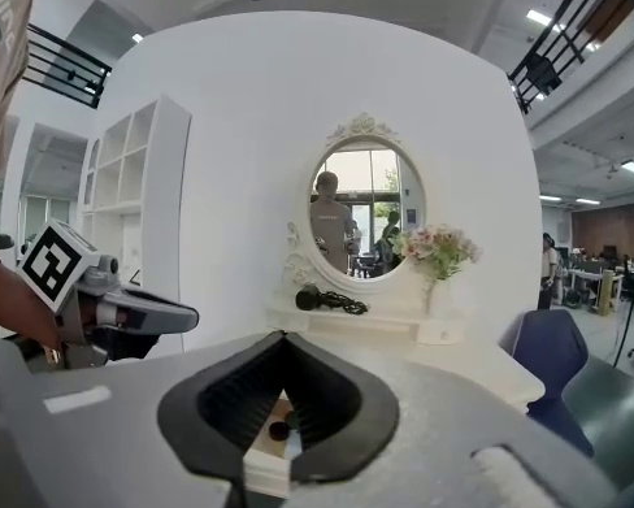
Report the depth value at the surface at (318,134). About 756 millimetres.
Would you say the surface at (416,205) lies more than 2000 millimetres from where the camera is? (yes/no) No.
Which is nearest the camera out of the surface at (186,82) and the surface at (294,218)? The surface at (294,218).
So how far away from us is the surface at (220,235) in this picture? About 895 millimetres.
